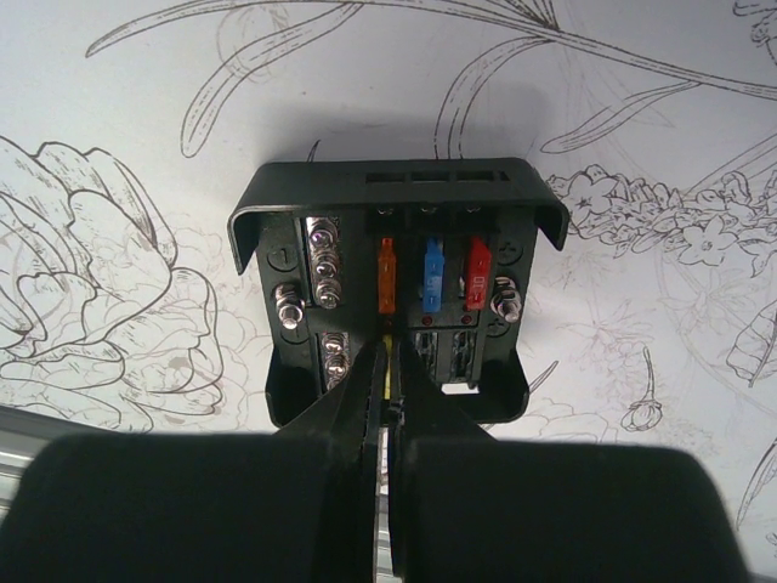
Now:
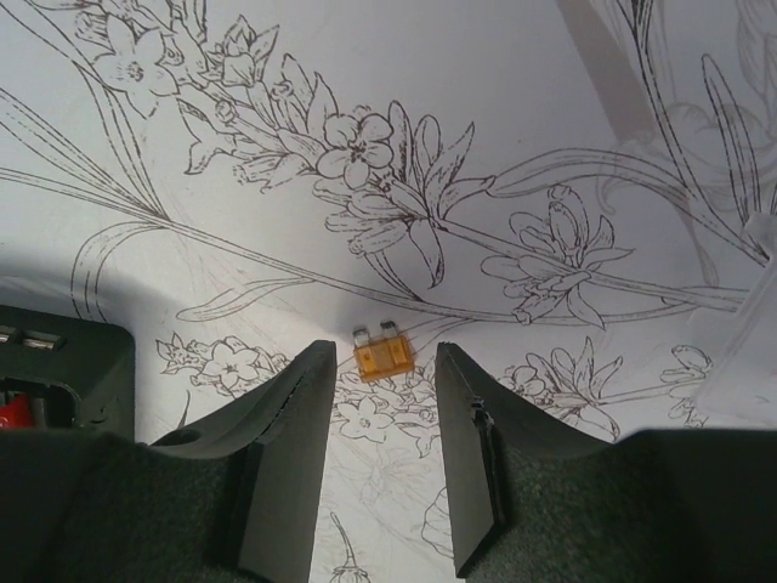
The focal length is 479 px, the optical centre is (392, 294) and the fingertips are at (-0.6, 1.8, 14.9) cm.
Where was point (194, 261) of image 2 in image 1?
[575, 78]
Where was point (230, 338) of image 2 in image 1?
[591, 167]
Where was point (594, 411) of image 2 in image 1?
out of view
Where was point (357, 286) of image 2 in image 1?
[747, 83]
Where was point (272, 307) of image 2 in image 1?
[646, 124]
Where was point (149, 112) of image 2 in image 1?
out of view
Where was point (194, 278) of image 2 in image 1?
[570, 100]
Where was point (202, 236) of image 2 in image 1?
[590, 45]
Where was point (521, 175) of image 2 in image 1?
out of view
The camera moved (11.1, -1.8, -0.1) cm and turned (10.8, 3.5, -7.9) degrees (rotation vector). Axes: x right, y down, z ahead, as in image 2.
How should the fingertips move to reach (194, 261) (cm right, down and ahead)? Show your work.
Same point in image 1: (575, 78)
Lens distortion: small
Without the rotation = (575, 78) rotated by (-10.8, -3.5, 7.9) degrees = (552, 205)
Parallax in x = 552 - 194 = 358 px
Pixels from centre = 552 - 392 = 160 px
Depth = (focal length · move right - pixels from centre · move ahead) / parallax = (479 · 11.1 - 160 · (-0.1)) / 358 = (5316.9 - (-16)) / 358 = 5332.9 / 358 = 14.9 cm
Right of the camera = (x - centre x) · depth / focal length = (194 - 392) · 14.9 / 479 = -6.2 cm
Down from the camera = (y - centre y) · depth / focal length = (261 - 294) · 14.9 / 479 = -1.0 cm
Offset = (right, down, depth) - fingertips = (-6.2, -1.0, 14.9) - (-0.6, 1.8, 14.9) = (-5.6, -2.8, 0.0) cm
Between the fingers? no
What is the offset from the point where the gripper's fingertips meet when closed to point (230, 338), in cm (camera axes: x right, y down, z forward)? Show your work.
Same point in image 1: (591, 167)
Lens distortion: small
Without the rotation = (591, 167) rotated by (-10.8, -3.5, 7.9) degrees = (562, 287)
Parallax in x = 562 - 230 = 332 px
Pixels from centre = 562 - 392 = 170 px
Depth = (focal length · move right - pixels from centre · move ahead) / parallax = (479 · 11.1 - 170 · (-0.1)) / 332 = (5316.9 - (-17)) / 332 = 5333.9 / 332 = 16.1 cm
Right of the camera = (x - centre x) · depth / focal length = (230 - 392) · 16.1 / 479 = -5.4 cm
Down from the camera = (y - centre y) · depth / focal length = (338 - 294) · 16.1 / 479 = 1.5 cm
Offset = (right, down, depth) - fingertips = (-5.4, 1.5, 16.1) - (-0.6, 1.8, 14.9) = (-4.8, -0.3, 1.2) cm
Between the fingers? maybe
